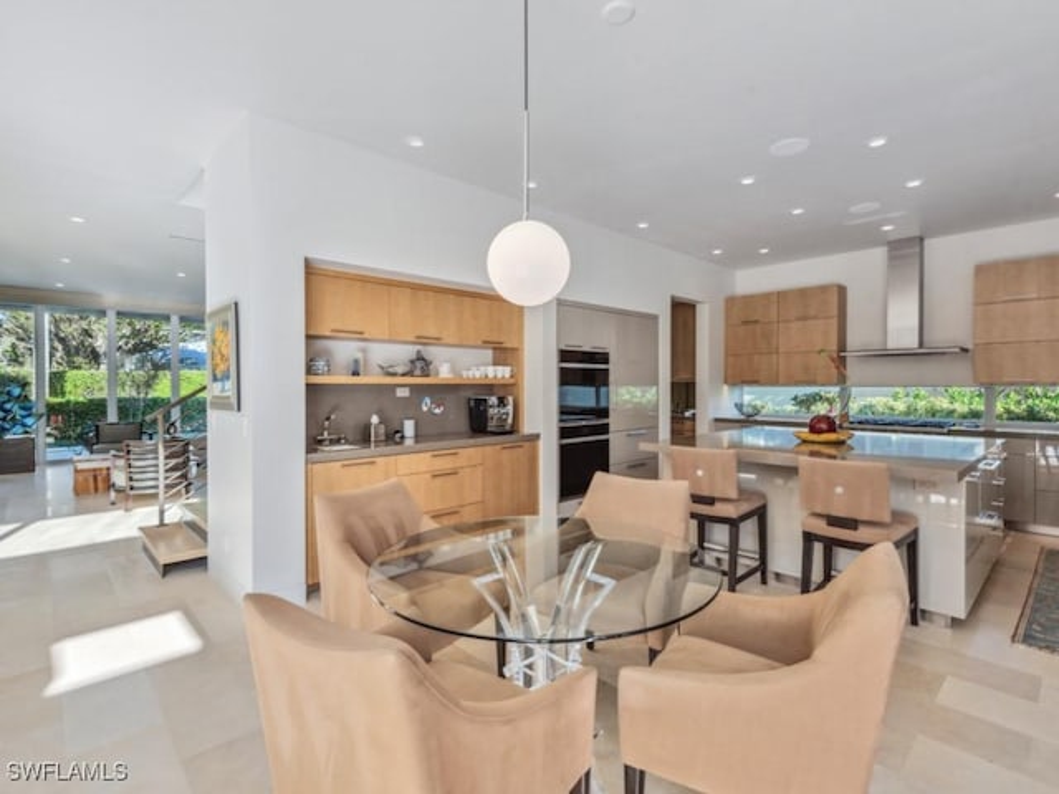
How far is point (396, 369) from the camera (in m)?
4.199
